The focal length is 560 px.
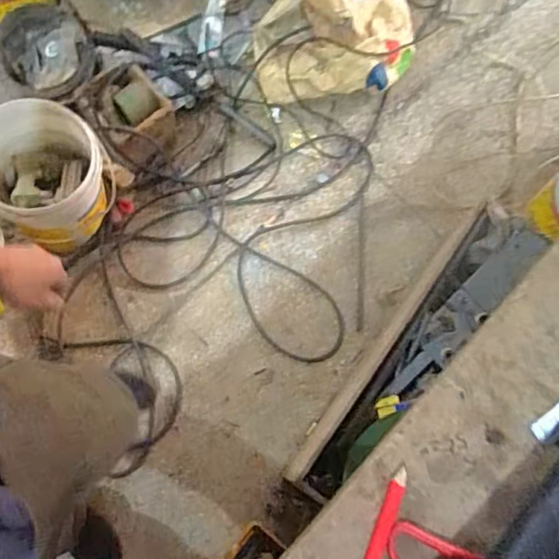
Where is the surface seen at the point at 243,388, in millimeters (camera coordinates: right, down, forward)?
(-94, 279, 1401)

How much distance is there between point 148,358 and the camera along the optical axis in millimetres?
1385

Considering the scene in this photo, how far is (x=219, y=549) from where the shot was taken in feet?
4.183

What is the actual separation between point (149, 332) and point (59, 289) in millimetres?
782

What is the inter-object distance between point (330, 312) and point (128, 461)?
0.642 m

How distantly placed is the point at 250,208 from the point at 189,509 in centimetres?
80.1

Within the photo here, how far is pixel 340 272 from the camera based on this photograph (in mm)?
1525

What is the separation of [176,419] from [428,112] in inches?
43.89

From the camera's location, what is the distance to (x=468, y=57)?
1.753 metres

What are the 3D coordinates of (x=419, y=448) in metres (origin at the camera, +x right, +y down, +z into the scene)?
(0.138, 0.168, 0.557)

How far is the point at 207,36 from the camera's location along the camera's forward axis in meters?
1.580

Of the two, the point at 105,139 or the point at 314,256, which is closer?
the point at 105,139

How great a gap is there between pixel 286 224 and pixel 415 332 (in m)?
0.461

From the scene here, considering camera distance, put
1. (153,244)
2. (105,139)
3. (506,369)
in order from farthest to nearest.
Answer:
(153,244)
(105,139)
(506,369)

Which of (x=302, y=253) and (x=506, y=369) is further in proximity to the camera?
(x=302, y=253)

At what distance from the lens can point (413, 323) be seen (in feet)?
4.338

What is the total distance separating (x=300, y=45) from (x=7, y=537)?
142.0 centimetres

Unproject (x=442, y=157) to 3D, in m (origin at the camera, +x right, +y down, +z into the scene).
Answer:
(0.452, -0.338, 1.656)

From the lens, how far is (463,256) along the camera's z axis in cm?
137.3

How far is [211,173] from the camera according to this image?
1548 mm

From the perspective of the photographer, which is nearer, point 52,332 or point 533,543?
point 533,543

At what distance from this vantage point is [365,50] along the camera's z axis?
5.038 feet

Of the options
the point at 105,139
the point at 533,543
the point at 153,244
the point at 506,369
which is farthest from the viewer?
the point at 153,244
